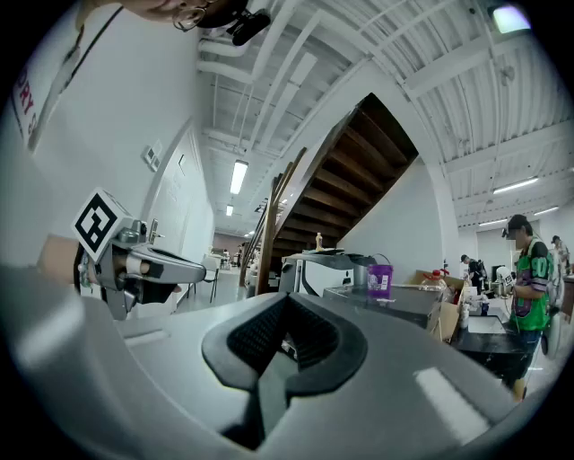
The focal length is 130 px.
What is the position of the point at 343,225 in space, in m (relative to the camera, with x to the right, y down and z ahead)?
(0.923, -0.012, 2.202)

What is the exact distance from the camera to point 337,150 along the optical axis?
1.368 m

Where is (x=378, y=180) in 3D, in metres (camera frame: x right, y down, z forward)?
(1.303, -0.671, 1.733)

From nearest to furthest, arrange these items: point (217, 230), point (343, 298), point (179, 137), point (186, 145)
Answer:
1. point (343, 298)
2. point (179, 137)
3. point (186, 145)
4. point (217, 230)

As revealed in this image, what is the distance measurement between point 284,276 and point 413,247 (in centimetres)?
167.5

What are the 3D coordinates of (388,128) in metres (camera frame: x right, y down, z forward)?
(1.187, -1.169, 1.190)

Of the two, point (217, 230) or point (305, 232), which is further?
point (217, 230)

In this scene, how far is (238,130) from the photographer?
4.727 ft

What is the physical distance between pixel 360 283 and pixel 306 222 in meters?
1.171

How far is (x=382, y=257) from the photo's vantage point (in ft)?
5.644

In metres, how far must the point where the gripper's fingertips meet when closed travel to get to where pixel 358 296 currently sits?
0.698

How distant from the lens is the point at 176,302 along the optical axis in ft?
4.623

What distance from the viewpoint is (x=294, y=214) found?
198.7 cm

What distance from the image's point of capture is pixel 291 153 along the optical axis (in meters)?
1.717

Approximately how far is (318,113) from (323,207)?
1241 millimetres

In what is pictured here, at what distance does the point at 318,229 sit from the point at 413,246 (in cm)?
141.3

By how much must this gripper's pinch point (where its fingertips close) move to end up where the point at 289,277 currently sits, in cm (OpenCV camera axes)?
(0.4, 46.0, 119.1)

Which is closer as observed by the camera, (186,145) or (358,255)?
(186,145)

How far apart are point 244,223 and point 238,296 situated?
233.3 centimetres

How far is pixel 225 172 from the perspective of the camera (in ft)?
8.708

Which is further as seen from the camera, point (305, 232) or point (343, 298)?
point (305, 232)

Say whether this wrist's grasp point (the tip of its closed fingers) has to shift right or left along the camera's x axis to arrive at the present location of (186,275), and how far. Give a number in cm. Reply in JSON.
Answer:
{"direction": "left", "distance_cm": 11.7}

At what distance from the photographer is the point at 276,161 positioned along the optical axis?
205.0 centimetres

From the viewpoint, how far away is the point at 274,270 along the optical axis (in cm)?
244.9

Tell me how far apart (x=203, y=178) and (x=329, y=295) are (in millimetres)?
2500

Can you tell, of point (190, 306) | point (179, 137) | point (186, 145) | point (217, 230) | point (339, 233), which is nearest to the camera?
point (179, 137)

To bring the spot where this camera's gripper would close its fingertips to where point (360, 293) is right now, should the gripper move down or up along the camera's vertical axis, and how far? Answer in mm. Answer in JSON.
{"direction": "down", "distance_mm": 345}
